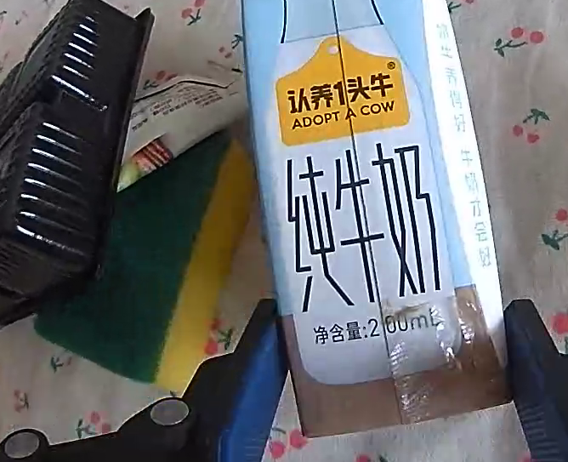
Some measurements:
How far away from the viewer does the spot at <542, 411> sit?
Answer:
Approx. 7.8 centimeters.
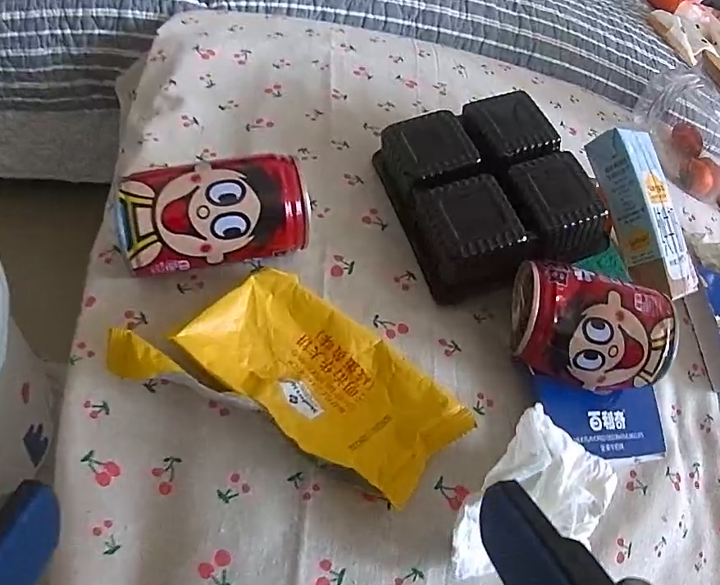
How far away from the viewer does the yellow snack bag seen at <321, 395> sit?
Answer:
Approx. 21.2 centimeters.
